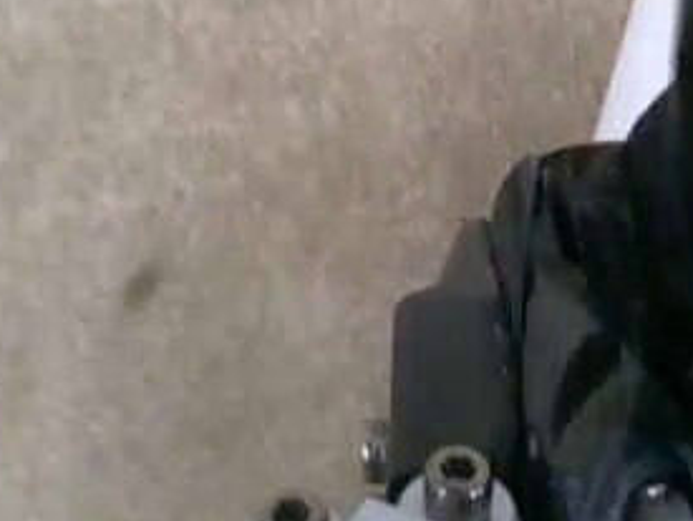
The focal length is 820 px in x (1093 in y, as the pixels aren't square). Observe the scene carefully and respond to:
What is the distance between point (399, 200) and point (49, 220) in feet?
0.533

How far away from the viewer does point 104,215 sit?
38.8cm

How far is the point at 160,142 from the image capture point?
405 millimetres

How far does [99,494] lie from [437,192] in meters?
0.186

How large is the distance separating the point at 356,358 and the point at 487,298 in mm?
248

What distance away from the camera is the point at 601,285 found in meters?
0.109

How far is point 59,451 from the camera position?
344mm

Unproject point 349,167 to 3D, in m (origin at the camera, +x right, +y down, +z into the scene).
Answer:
(0.004, -0.035, 0.407)

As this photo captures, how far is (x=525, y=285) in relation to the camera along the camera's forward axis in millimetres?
115

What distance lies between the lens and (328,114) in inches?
16.46

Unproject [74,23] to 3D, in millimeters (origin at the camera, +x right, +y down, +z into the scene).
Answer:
(-136, -91, 430)

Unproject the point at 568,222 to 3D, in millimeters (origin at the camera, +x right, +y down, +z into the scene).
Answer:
(33, -4, 116)

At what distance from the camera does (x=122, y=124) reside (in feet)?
1.339

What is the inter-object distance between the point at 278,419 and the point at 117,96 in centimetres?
15.2

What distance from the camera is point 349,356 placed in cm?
36.6

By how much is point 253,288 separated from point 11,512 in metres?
0.120

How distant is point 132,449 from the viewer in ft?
1.135
